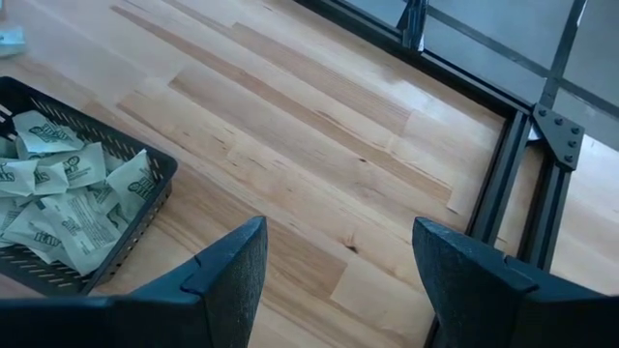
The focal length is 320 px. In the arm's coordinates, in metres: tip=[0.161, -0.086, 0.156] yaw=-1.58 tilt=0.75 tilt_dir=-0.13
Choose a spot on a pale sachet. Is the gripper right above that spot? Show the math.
Pale sachet: at (48, 138)
Where the gripper would land: (305, 271)
Gap right in the picture ≈ -0.205 m
Gap up in the picture ≈ 0.093 m
Picture right, in the arm's axes = (cos(yaw), sin(yaw)) = (cos(-1.58), sin(-1.58)) = (-0.009, -1.000)
Picture up, in the arm's axes = (-sin(yaw), cos(yaw)) = (1.000, -0.009)
Move = gap right * picture right + gap up * picture up = -0.205 * (-0.009, -1.000) + 0.093 * (1.000, -0.009) = (0.095, 0.204) m
Target = tip + move = (0.161, -0.086) + (0.095, 0.204) = (0.256, 0.118) m
Length of the move = sqrt(0.095^2 + 0.204^2) = 0.225 m
Lined up (within 0.02 m)? 0.225 >= 0.02, so no
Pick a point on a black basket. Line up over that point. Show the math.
Black basket: at (52, 279)
Where the gripper would land: (305, 271)
Gap right in the picture ≈ -0.171 m
Gap up in the picture ≈ -0.011 m
Picture right, in the arm's axes = (cos(yaw), sin(yaw)) = (cos(-1.58), sin(-1.58)) = (-0.009, -1.000)
Picture up, in the arm's axes = (-sin(yaw), cos(yaw)) = (1.000, -0.009)
Move = gap right * picture right + gap up * picture up = -0.171 * (-0.009, -1.000) + (-0.011) * (1.000, -0.009) = (-0.009, 0.171) m
Target = tip + move = (0.161, -0.086) + (-0.009, 0.171) = (0.152, 0.085) m
Length of the move = sqrt((-0.009)^2 + 0.171^2) = 0.171 m
Lined up before the move (within 0.02 m)? 0.171 >= 0.02, so no
